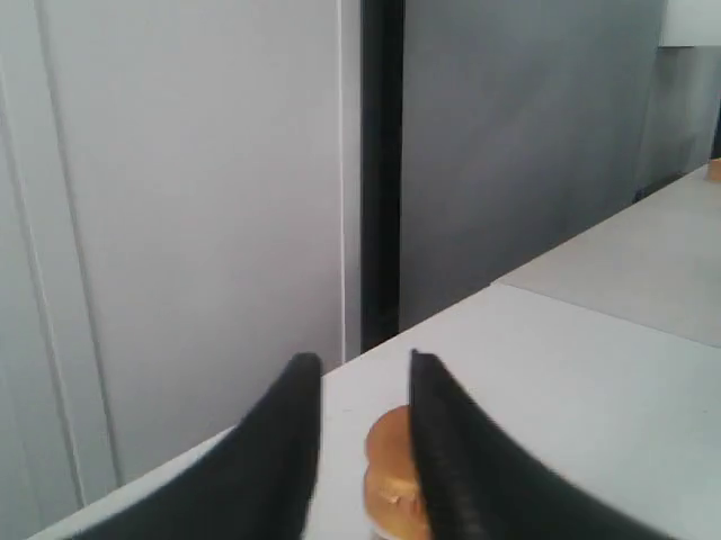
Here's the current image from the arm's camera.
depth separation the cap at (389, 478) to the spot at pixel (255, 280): 78.5 centimetres
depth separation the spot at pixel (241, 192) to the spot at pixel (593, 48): 62.7 centimetres
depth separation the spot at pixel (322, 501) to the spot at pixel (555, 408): 10.5 centimetres
